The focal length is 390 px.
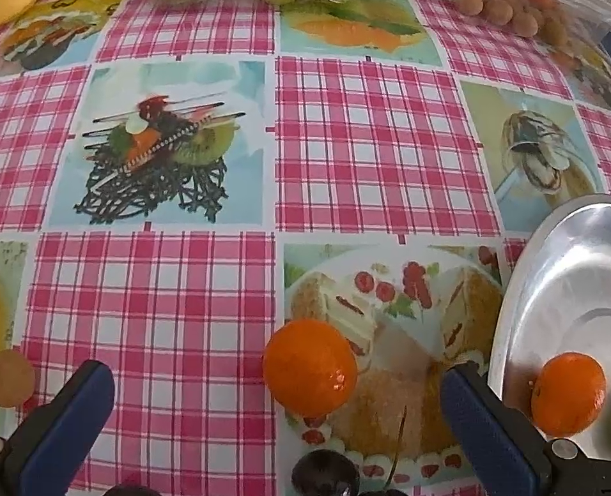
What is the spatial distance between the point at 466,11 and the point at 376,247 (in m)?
0.258

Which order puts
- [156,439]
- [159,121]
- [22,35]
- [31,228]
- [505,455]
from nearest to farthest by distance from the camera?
[505,455] → [156,439] → [31,228] → [159,121] → [22,35]

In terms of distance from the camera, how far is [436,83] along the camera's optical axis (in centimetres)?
23.8

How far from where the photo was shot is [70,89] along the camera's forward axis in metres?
0.207

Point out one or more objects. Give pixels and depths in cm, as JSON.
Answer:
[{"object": "plate", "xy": [605, 259], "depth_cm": 19.7}, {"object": "loose mandarin", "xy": [311, 368], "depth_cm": 13.1}]

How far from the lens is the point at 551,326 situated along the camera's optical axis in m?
0.180

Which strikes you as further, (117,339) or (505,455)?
(117,339)

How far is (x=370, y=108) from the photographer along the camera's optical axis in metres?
0.222

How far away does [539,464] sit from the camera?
0.205 feet

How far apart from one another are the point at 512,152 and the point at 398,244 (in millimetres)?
112

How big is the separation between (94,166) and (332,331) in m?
0.153

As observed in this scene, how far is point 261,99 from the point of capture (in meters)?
0.216

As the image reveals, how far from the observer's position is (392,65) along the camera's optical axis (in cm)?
23.9

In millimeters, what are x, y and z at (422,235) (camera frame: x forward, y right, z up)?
(192, 59, 6)

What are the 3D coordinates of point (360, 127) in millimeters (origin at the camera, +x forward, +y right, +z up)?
(215, 32, 68)

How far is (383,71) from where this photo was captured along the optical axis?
0.773 ft

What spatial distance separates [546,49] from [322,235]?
0.305 meters

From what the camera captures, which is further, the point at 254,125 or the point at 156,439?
the point at 254,125
